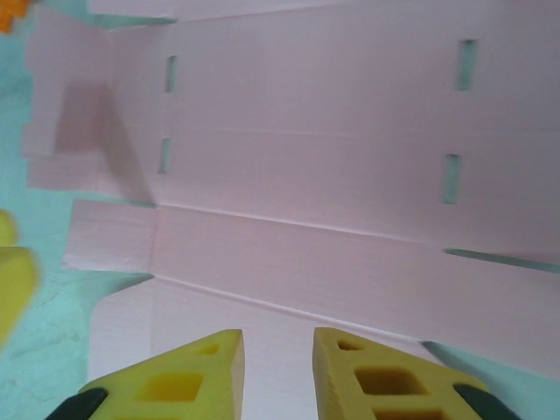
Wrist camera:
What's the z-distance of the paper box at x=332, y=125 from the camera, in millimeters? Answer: 169
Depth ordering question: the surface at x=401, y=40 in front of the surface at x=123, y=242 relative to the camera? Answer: Yes.
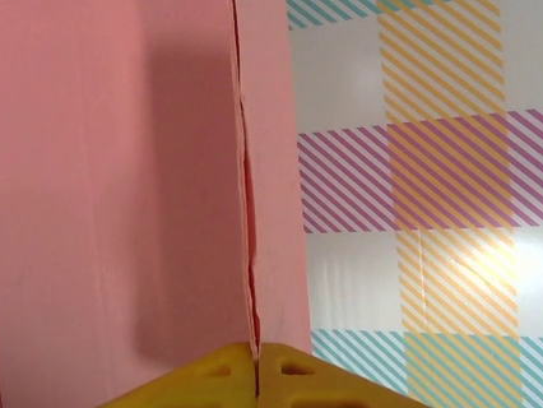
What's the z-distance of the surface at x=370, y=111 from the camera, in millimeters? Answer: 403
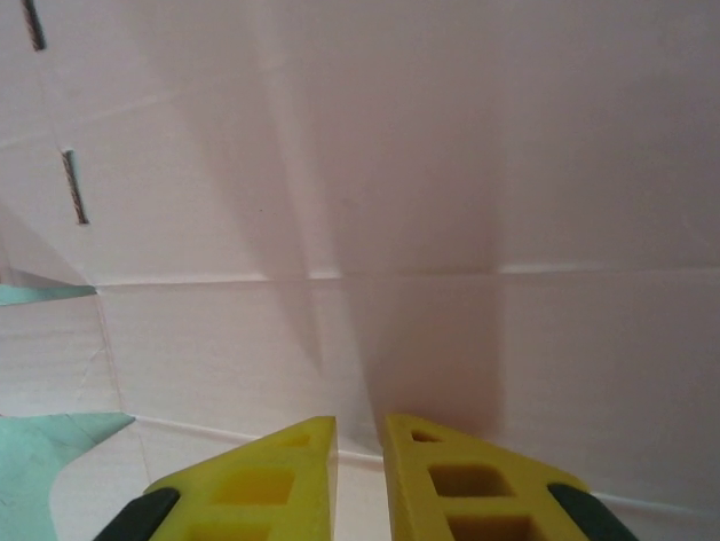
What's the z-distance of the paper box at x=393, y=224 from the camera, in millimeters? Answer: 85
